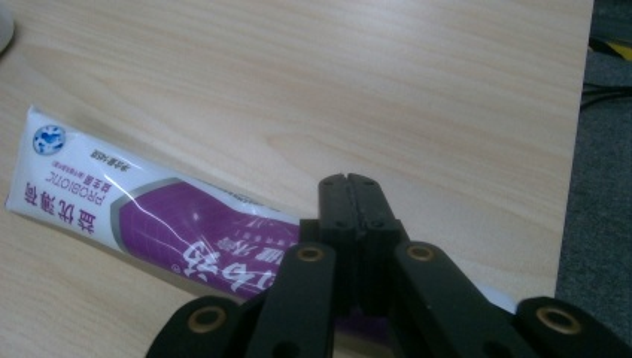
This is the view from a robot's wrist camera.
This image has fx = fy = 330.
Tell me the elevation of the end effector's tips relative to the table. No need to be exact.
0.03 m
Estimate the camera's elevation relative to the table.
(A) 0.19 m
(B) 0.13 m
B
